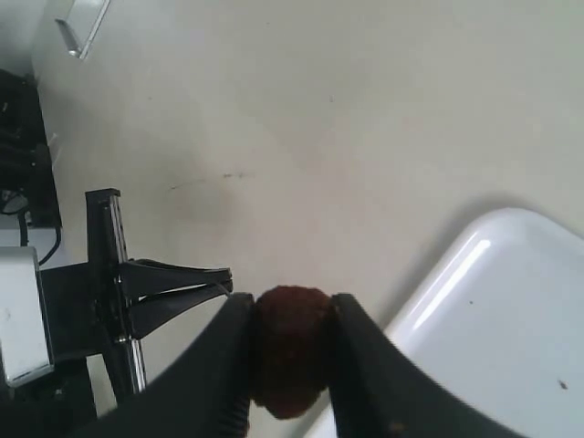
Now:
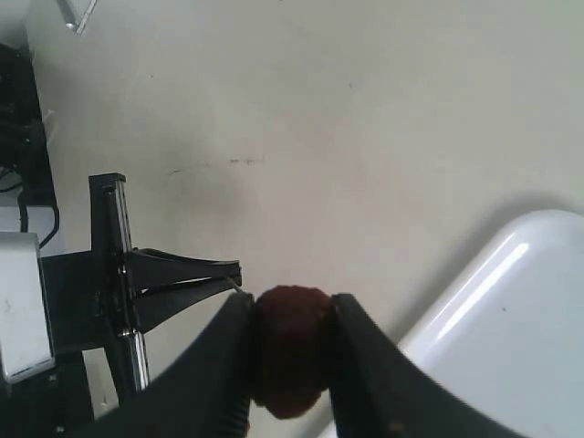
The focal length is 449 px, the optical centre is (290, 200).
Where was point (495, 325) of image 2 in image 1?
[464, 317]
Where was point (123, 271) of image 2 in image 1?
[119, 281]
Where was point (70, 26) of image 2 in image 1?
[73, 53]
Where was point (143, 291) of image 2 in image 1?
[140, 299]
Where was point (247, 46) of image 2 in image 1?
[238, 66]
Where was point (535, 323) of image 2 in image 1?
[499, 313]
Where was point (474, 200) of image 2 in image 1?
[443, 202]
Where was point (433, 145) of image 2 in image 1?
[406, 153]
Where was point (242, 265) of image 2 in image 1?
[232, 272]
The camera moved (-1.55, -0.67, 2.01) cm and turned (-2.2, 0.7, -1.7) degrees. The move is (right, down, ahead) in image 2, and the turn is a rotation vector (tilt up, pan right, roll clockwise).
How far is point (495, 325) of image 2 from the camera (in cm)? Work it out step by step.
In image 1: (464, 317)
Lens distortion: small
Without the rotation = (464, 317) rotated by (2.2, -0.7, 1.7) degrees = (453, 303)
Parallax in x = 453 - 495 = -42 px
Pixels from centre = 453 - 290 = 163 px
Depth = (focal length * move right - pixels from centre * move ahead) / parallax = (449 * (-1.55) - 163 * 2.01) / (-42) = (-695.95 - 327.63) / (-42) = -1023.58 / (-42) = 24.4 cm
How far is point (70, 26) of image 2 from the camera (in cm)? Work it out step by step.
In image 1: (73, 53)
Lens distortion: small
Without the rotation = (73, 53) rotated by (2.2, -0.7, 1.7) degrees = (68, 26)
Parallax in x = 68 - 70 = -2 px, too small to triangulate
Depth ≈ 103.8 cm
